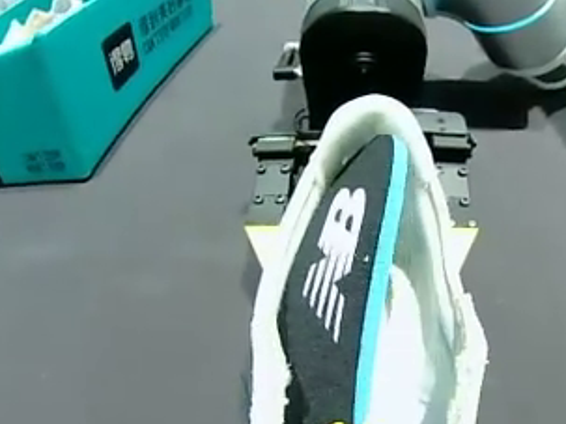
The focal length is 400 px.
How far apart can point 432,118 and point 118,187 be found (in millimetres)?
252

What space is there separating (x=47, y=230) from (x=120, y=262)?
95 mm

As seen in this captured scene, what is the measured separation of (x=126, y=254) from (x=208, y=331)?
0.304 ft

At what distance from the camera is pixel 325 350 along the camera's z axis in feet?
0.419

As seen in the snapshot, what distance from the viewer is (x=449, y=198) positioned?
200mm

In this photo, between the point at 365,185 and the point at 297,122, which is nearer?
the point at 365,185

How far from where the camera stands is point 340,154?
0.529 feet

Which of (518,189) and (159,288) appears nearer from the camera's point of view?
(159,288)

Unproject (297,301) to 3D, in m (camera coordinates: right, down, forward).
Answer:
(0.005, 0.034, 0.149)

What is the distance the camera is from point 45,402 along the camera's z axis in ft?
0.643

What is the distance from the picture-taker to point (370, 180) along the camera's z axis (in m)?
0.146

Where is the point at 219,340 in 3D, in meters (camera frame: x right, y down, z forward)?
(-0.039, 0.073, 0.219)

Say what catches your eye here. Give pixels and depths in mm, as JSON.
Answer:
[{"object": "black insole", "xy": [329, 284], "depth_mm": 140}]

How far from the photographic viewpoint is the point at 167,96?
16.79 inches

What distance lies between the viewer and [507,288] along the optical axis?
22.8 cm

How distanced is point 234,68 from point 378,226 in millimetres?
387

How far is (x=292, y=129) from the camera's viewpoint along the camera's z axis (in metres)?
0.358
